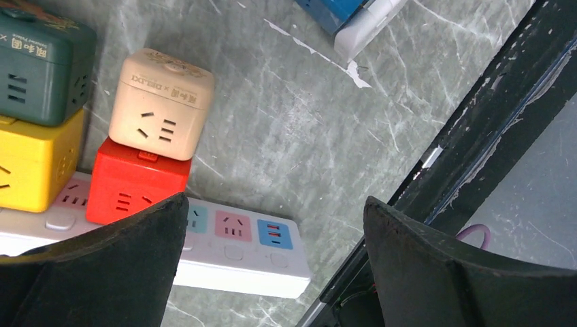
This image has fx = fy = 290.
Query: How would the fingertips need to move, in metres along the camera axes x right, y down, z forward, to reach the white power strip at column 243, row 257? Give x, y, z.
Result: (-0.031, 0.060, 0.098)
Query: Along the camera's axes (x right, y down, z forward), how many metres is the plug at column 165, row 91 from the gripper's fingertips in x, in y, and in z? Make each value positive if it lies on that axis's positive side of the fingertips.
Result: (-0.071, -0.064, 0.035)
